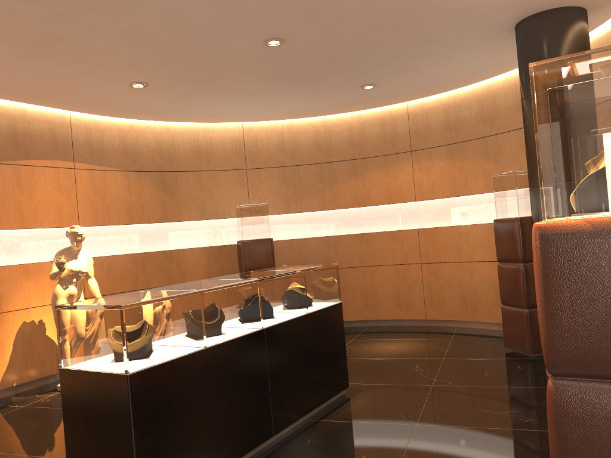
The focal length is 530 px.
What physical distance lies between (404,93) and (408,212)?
1.74 meters

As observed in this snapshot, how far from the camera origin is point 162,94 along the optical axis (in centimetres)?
628

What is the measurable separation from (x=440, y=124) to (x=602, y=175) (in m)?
6.18

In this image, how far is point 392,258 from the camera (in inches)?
315

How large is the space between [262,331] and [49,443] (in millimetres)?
2055

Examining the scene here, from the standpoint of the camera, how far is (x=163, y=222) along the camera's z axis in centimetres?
768

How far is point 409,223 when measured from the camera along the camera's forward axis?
788 cm

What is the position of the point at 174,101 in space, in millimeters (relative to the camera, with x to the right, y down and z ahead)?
(-1636, -1599, 6611)

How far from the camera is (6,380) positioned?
19.1 feet

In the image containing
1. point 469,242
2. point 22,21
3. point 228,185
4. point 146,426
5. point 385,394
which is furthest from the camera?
point 228,185

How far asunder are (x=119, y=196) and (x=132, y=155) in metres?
0.63

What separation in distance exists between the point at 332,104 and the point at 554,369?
624 centimetres

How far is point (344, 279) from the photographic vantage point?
27.1ft

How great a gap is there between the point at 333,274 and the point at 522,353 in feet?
8.21

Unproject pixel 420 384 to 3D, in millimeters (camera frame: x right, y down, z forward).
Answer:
(1088, 1478, 5011)

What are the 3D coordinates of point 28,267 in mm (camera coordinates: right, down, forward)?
(-3216, 447, 6139)

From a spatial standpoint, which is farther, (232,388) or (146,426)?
(232,388)

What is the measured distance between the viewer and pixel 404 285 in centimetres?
794

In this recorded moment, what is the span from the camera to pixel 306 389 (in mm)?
4331

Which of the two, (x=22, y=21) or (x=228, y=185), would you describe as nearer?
(x=22, y=21)

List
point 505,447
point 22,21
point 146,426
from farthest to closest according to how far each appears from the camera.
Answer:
point 22,21
point 505,447
point 146,426

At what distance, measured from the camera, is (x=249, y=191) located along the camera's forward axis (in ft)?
27.0
